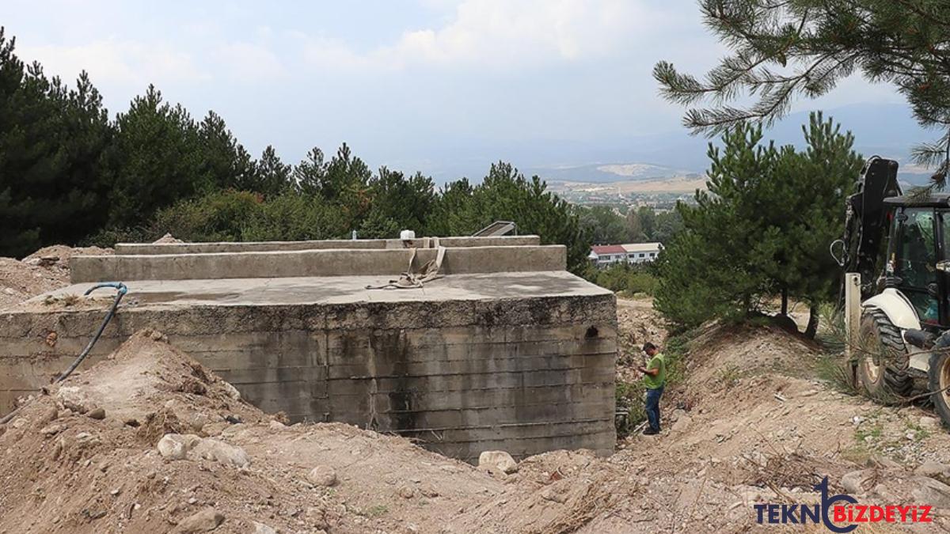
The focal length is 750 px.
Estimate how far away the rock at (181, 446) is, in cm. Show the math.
Endpoints: (157, 443), (197, 445)
Real size ≈ 26.0 cm
Size in pixels = √((197 − 157)² + (445 − 443)²) = 40 px
Depth = focal length × real size / size in pixels = 750 × 26.0 / 40 = 487.5 cm
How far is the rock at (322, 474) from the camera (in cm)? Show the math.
Endpoints: (308, 476), (336, 476)
Real size ≈ 19.8 cm
Size in pixels = 336 − 308 = 28 px
Depth = focal length × real size / size in pixels = 750 × 19.8 / 28 = 530.4 cm
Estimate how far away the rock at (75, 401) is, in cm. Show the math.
Endpoints: (58, 390), (89, 408)
Real size ≈ 29.8 cm
Size in pixels = √((89 − 58)² + (408 − 390)²) = 36 px
Depth = focal length × real size / size in pixels = 750 × 29.8 / 36 = 620.8 cm
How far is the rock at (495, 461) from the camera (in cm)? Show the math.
Endpoints: (478, 458), (518, 465)
Real size ≈ 35.2 cm
Size in pixels = √((518 − 478)² + (465 − 458)²) = 41 px
Depth = focal length × real size / size in pixels = 750 × 35.2 / 41 = 643.9 cm
